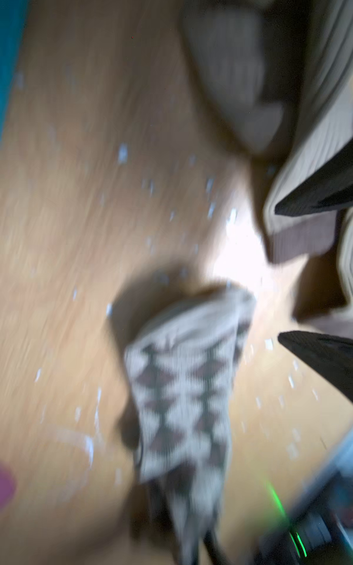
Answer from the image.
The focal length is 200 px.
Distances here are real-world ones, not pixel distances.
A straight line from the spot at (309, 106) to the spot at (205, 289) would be 115 mm long.
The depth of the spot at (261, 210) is 138 mm.
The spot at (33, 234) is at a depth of 122 mm.
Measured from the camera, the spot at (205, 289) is 148 mm away.
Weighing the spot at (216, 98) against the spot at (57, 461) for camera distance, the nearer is the spot at (216, 98).
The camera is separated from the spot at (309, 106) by 102 mm.
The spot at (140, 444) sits 168 mm from the camera.
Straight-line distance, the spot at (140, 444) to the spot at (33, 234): 183 mm.
